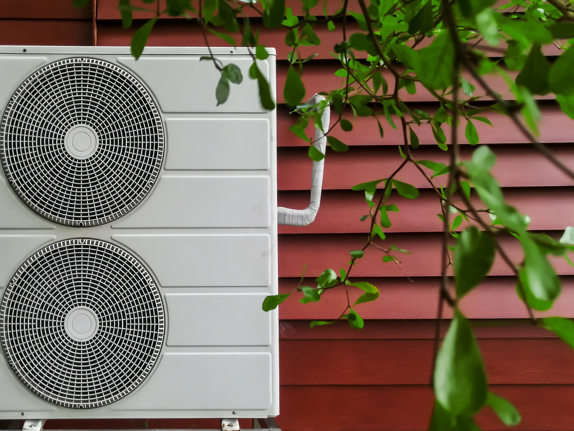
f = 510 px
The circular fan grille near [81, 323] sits 1.5 metres from the camera.
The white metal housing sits 1.6 metres from the camera.
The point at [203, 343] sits 1.6 metres from the camera.
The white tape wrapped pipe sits 2.0 metres from the camera.
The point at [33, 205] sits 1.5 metres from the camera.
